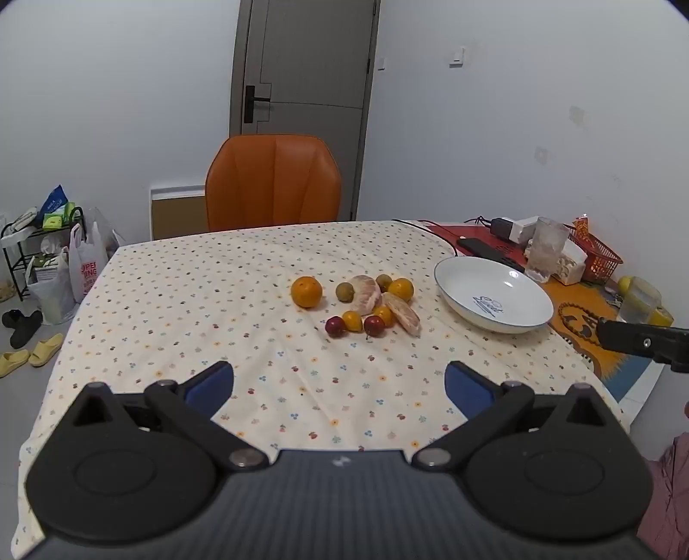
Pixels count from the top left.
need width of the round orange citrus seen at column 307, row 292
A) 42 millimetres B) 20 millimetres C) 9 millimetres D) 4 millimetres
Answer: A) 42 millimetres
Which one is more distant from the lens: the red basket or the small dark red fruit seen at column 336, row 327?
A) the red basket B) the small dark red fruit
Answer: A) the red basket
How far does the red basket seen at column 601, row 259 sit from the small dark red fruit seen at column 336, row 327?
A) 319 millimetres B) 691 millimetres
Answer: B) 691 millimetres
